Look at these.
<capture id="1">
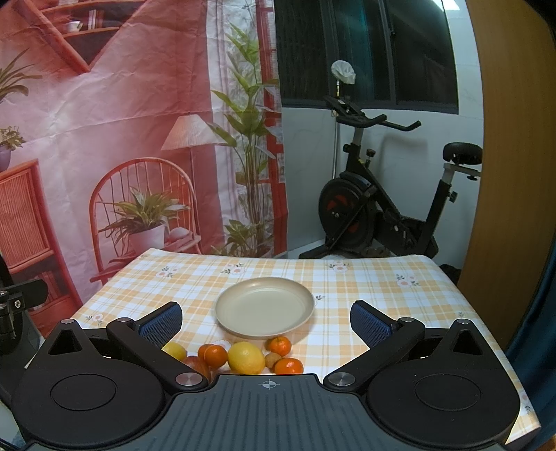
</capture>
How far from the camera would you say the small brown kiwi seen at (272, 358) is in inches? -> 14.8
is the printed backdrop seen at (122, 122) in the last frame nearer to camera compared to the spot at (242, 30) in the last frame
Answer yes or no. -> Yes
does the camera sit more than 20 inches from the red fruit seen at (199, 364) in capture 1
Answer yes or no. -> No
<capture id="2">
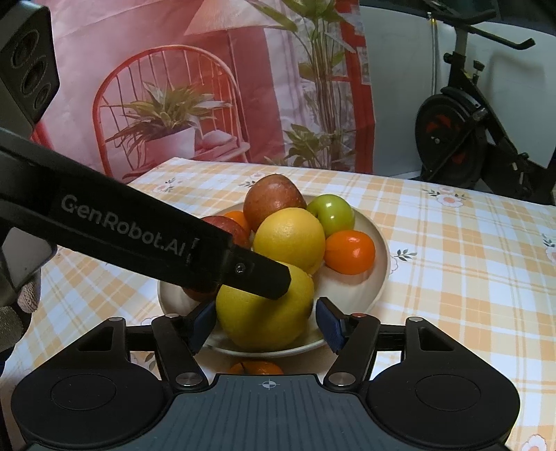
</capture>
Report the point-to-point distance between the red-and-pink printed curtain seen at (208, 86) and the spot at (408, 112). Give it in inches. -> 44.1
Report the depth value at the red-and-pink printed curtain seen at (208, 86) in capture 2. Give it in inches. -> 23.2
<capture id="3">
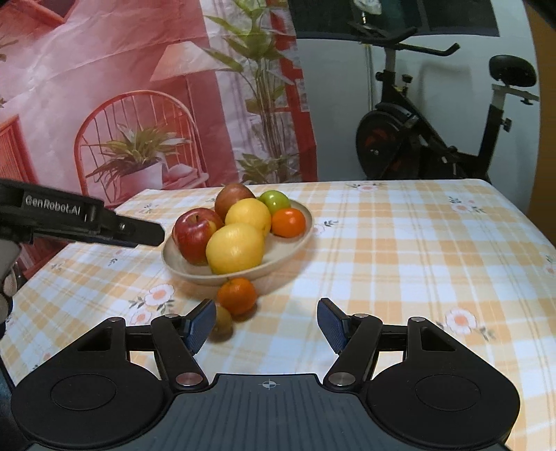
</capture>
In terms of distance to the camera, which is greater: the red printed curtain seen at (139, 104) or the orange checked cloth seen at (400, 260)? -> red printed curtain
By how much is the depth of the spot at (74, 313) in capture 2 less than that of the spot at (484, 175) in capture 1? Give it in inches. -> 14.0
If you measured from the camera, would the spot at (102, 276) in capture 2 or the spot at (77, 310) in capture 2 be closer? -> spot at (77, 310) in capture 2
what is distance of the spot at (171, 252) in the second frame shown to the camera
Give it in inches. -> 2.5
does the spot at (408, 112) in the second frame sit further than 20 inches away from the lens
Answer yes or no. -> Yes
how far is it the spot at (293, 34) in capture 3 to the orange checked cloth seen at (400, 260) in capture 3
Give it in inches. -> 40.1
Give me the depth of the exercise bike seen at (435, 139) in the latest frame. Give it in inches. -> 29.9
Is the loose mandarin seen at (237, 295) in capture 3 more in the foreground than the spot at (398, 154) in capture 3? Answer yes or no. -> Yes
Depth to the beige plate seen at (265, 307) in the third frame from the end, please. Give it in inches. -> 20.7
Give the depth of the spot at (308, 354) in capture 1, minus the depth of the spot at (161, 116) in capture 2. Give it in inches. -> -7.2
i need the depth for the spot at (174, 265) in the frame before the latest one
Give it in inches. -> 2.5
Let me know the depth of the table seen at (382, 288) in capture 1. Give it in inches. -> 21.6
